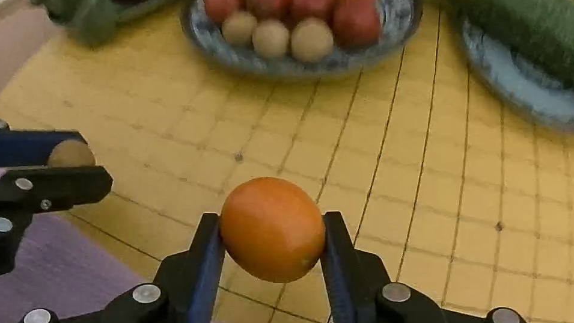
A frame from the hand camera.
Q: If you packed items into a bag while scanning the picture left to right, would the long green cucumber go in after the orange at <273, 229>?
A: Yes.
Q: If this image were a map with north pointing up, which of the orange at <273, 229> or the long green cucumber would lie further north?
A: The long green cucumber.
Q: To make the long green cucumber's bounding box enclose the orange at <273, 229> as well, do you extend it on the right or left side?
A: Left.
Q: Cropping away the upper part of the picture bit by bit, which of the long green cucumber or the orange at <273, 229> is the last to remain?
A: The orange.
